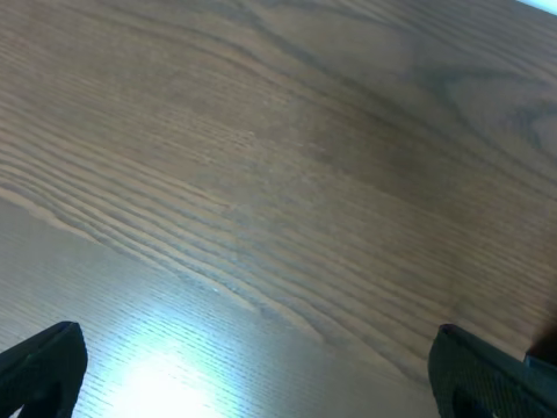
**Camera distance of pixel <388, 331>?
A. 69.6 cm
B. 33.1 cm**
B

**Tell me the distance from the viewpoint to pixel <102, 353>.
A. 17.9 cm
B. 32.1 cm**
B

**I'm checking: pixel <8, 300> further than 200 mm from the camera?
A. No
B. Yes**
B

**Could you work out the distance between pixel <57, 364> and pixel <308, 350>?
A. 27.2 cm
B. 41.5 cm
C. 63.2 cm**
A

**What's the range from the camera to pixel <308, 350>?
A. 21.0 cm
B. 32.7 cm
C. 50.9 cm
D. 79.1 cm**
B

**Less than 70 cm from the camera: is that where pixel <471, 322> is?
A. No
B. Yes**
B

